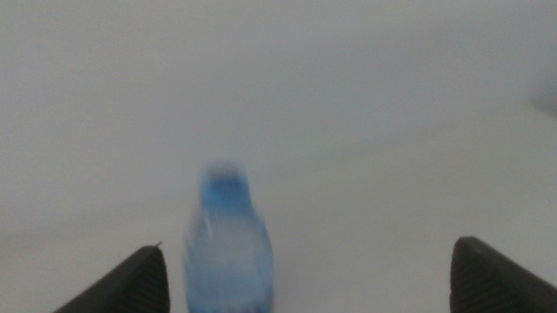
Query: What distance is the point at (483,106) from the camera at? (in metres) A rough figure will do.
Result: 0.71 m
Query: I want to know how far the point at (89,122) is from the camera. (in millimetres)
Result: 450 mm
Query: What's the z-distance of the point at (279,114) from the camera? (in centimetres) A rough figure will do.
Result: 54 cm
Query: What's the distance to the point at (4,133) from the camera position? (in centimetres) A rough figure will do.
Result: 42 cm
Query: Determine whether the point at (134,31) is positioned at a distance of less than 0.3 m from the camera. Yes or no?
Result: no
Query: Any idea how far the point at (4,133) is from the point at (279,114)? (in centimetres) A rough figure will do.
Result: 27 cm
